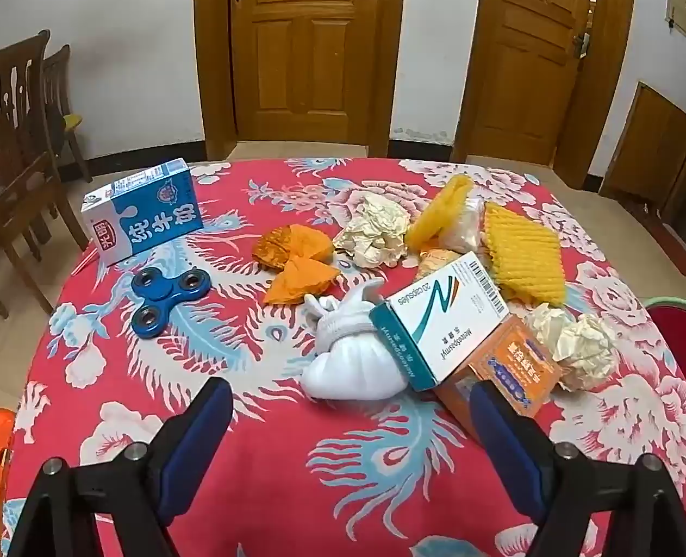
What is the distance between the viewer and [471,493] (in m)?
0.140

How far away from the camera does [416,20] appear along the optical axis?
1.186 metres

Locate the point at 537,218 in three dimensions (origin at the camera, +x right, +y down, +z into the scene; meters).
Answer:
(0.229, -0.073, 0.342)

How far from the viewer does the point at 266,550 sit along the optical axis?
11.8 centimetres

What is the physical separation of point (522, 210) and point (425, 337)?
0.923ft

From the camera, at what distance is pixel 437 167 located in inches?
16.37

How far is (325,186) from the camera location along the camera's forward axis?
1.188 ft

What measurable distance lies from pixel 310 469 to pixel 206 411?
0.290 ft

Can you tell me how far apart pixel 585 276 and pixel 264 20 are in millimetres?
1894

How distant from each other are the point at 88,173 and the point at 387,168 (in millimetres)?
2097

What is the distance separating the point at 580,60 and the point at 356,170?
220.0 centimetres

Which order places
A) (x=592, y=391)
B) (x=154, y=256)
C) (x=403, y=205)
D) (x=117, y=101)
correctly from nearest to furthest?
(x=592, y=391) → (x=154, y=256) → (x=403, y=205) → (x=117, y=101)

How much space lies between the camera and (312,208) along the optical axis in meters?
0.326

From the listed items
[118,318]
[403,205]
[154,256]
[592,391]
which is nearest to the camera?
[592,391]

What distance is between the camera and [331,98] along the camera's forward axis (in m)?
1.682

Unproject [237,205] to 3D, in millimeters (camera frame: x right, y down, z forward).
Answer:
(-110, -76, 331)

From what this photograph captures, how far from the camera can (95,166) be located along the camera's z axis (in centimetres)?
161.8

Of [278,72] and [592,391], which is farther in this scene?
[278,72]

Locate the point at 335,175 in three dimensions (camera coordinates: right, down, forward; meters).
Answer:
(-0.009, -0.122, 0.384)

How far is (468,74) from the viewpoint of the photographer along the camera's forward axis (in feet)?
4.470

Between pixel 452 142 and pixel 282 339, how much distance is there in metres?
1.745

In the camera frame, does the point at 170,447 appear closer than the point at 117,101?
Yes

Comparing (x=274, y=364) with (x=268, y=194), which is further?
(x=268, y=194)
